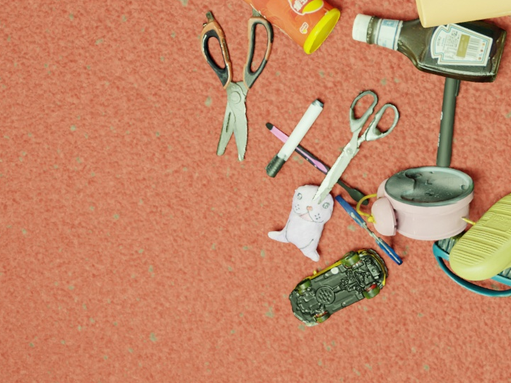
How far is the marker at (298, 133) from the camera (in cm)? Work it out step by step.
Opposite edges: (321, 101), (268, 175)
True size across the view ~ 12.9 cm
Size in the image = sqrt((321 - 268)**2 + (175 - 101)**2) = 91 px
Focal length ~ 650 px
Distance from the camera = focal length * true size / size in the image = 650 * 12.9 / 91 = 92.1 cm
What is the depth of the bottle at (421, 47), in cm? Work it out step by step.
Opposite edges: (352, 37), (504, 45)
True size across the view ~ 19.8 cm
Size in the image = sqrt((504 - 352)**2 + (45 - 37)**2) = 152 px
Distance from the camera = focal length * true size / size in the image = 650 * 19.8 / 152 = 84.7 cm
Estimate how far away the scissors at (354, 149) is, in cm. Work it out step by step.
Opposite edges: (399, 111), (313, 201)
True size across the view ~ 17.3 cm
Size in the image = sqrt((399 - 313)**2 + (201 - 111)**2) = 124 px
Distance from the camera = focal length * true size / size in the image = 650 * 17.3 / 124 = 90.7 cm
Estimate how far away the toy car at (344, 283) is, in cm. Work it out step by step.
Opposite edges: (292, 309), (385, 263)
True size across the view ~ 15.3 cm
Size in the image = sqrt((385 - 292)**2 + (309 - 263)**2) = 104 px
Distance from the camera = focal length * true size / size in the image = 650 * 15.3 / 104 = 95.6 cm
